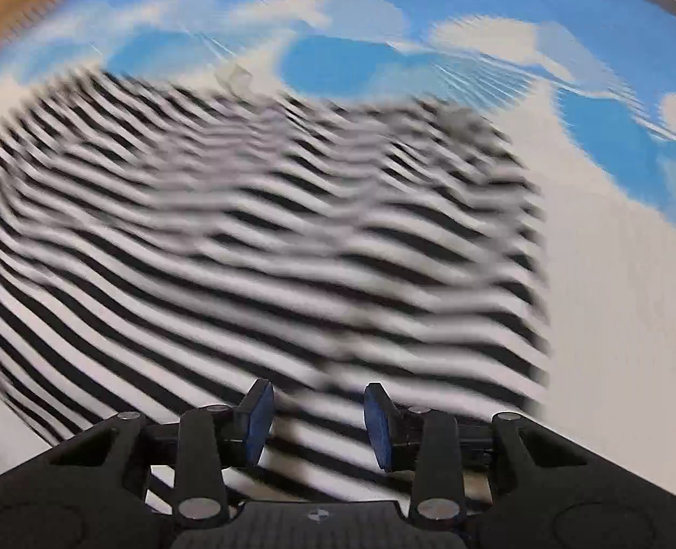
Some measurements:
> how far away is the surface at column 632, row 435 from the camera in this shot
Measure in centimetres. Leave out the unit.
16.5
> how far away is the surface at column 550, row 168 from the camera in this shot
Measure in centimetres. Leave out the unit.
27.3
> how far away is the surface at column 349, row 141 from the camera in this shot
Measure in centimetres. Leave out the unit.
28.6
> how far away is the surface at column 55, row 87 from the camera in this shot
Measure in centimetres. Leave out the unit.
43.6
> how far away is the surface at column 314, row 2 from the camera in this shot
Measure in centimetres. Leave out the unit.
47.8
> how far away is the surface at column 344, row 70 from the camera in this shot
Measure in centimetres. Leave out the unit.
36.4
